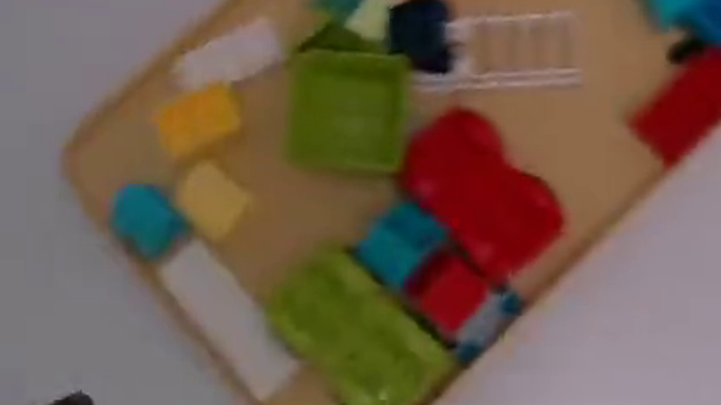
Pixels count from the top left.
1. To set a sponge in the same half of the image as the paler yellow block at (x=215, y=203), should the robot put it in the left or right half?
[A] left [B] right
A
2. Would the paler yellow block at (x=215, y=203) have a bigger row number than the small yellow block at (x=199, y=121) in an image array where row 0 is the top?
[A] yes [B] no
A
